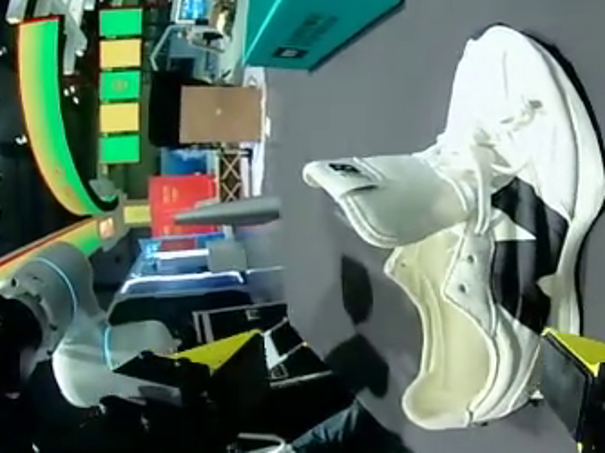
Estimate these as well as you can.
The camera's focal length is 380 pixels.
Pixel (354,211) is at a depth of 0.174 meters.
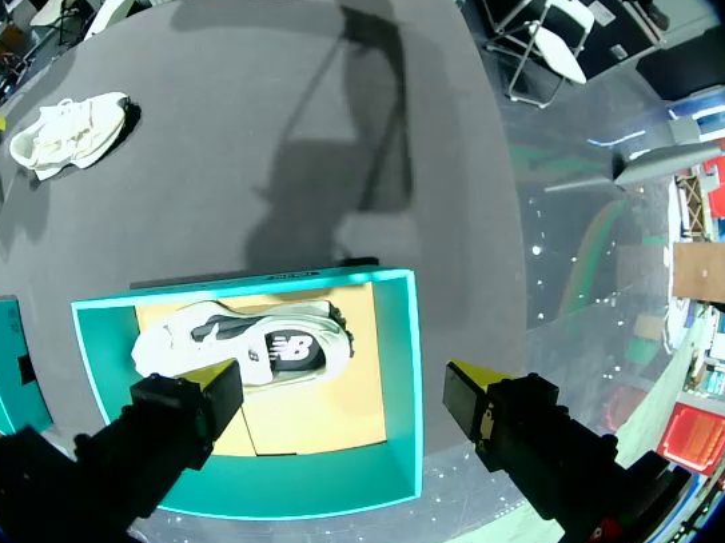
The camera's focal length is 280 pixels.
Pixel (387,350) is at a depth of 0.346 meters.
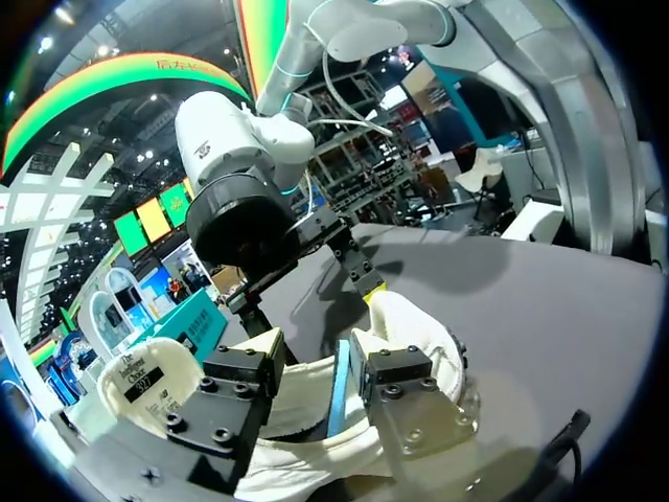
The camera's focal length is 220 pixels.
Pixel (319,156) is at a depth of 2.246 meters.
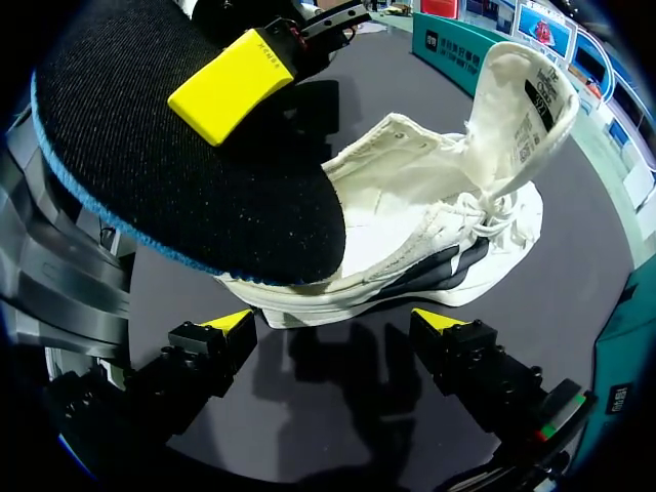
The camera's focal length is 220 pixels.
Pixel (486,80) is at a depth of 0.073 meters.
